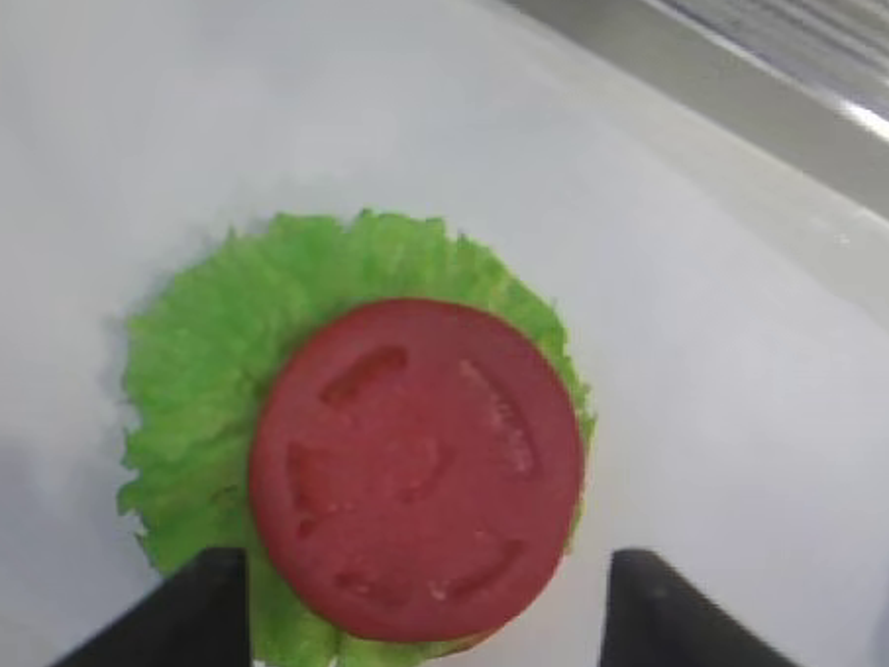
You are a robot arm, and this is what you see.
- the red tomato slice near x=418, y=444 width estimate (mm): 77
- distance from camera to the red tomato slice near x=418, y=444 (mm): 224
